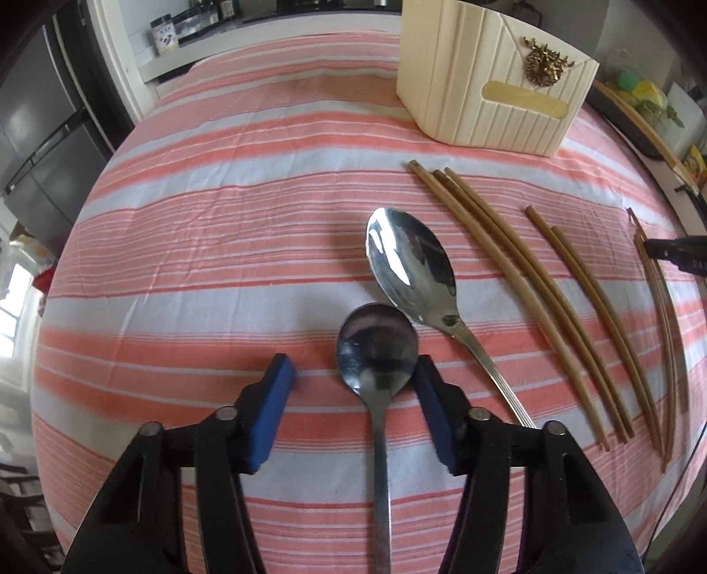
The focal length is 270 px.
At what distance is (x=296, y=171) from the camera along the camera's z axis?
173 millimetres

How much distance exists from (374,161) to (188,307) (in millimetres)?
153

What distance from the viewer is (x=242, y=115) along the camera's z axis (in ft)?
0.695

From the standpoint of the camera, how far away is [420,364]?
4.17 inches

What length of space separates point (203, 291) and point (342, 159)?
5.03 inches

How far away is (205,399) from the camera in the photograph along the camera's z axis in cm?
11.3

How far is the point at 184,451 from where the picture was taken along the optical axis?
62 millimetres

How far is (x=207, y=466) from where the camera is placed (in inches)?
2.06

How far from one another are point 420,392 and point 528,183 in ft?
0.612

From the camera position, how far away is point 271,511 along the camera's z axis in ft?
0.298

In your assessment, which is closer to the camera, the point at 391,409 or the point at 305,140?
the point at 391,409

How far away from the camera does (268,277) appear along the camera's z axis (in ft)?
0.458

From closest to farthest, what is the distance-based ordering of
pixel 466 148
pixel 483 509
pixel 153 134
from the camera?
1. pixel 483 509
2. pixel 466 148
3. pixel 153 134

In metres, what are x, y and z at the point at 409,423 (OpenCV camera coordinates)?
(0.026, 0.058, 0.110)

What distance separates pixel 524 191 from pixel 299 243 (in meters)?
0.170

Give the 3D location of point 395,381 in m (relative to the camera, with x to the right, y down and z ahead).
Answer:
(0.018, 0.036, 0.105)

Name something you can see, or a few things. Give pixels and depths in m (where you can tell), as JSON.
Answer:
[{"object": "coral-striped cloth", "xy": [221, 229], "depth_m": 0.154}, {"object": "grey fridge", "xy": [40, 146]}, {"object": "small steel spoon", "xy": [377, 349], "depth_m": 0.105}]

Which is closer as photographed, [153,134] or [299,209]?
[299,209]
